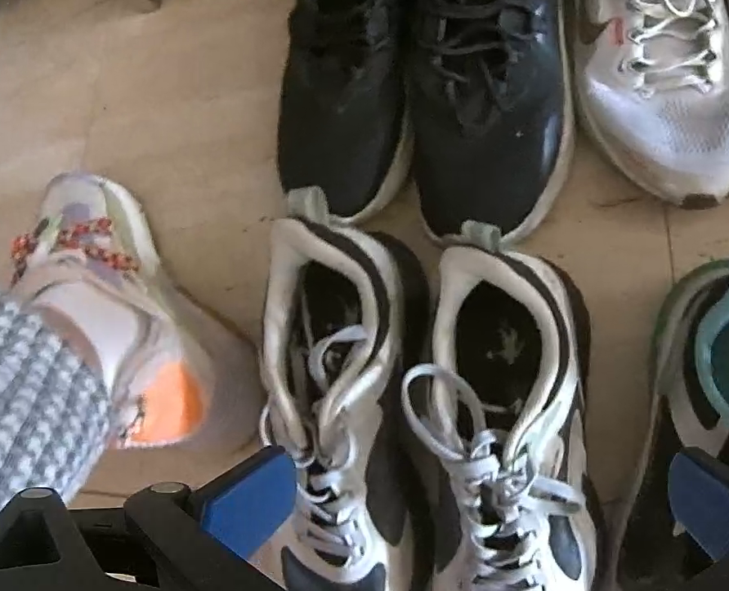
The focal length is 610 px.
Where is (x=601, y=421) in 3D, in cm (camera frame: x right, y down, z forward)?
(13.3, 7.2, 32.3)

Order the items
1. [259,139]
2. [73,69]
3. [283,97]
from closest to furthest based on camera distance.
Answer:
[283,97] < [259,139] < [73,69]

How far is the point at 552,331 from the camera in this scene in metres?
0.26

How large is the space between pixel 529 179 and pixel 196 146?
0.26m

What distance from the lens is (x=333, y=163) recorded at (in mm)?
350

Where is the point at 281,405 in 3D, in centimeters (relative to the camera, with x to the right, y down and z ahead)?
(-4.0, 5.1, 28.6)

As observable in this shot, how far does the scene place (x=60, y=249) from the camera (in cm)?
32.9

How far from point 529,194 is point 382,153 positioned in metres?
0.09

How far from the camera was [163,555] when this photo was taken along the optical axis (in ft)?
0.26

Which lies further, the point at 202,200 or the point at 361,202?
the point at 202,200

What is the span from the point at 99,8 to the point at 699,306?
1.908 ft

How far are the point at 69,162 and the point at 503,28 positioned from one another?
393mm

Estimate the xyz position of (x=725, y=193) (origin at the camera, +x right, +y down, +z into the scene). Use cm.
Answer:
(19.1, -5.7, 28.3)

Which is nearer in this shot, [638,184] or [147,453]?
[638,184]

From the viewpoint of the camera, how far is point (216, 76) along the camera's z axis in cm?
45.0

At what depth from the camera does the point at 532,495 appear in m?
0.26

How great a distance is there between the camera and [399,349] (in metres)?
0.30

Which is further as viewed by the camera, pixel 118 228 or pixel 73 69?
pixel 73 69

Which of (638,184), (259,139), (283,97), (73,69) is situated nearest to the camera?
(638,184)

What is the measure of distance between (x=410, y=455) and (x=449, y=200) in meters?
0.14

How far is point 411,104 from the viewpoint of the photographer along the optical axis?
33.8cm

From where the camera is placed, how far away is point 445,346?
0.28m

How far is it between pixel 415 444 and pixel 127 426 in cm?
15.1
